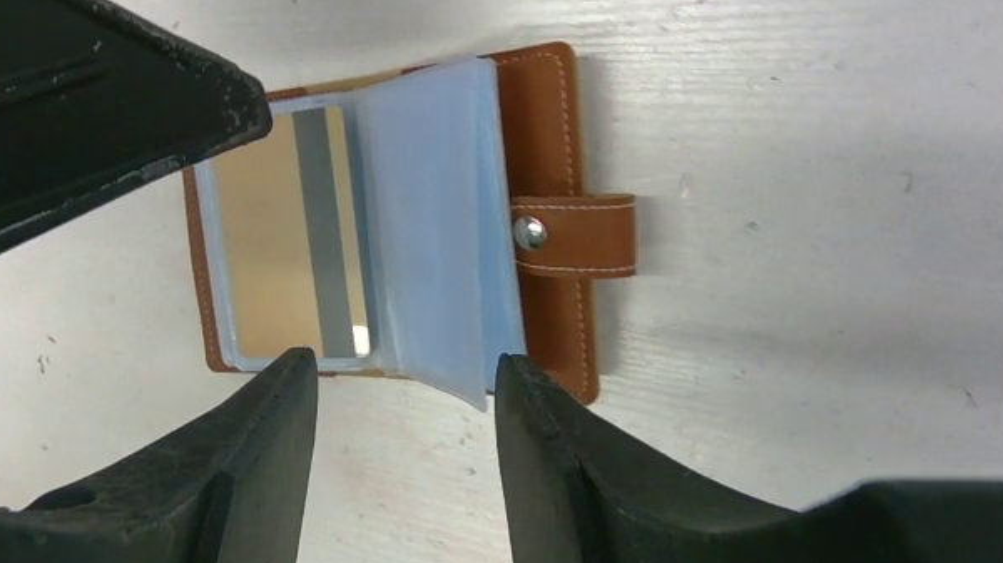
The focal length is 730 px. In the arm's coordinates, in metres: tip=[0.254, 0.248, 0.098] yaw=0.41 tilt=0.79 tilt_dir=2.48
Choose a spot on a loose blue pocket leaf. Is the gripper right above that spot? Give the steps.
Loose blue pocket leaf: pixel (435, 228)
Going straight down, the gripper lands at: (503, 300)
Error right in the image: about -0.025 m
Error up in the image: about 0.018 m
Image right, in the arm's axes = (cos(yaw), sin(yaw)) = (cos(0.41), sin(0.41)) = (0.917, 0.399)
Image up, in the arm's axes = (-sin(yaw), cos(yaw)) = (-0.399, 0.917)
Move = error right * image right + error up * image up = -0.025 * (0.917, 0.399) + 0.018 * (-0.399, 0.917) = (-0.030, 0.007) m
Goal = tip + move = (0.254, 0.248) + (-0.030, 0.007) = (0.224, 0.255) m
Distance to move = sqrt((-0.030)^2 + 0.007^2) = 0.031 m
Lined up (within 0.02 m)? 0.031 >= 0.02, so no
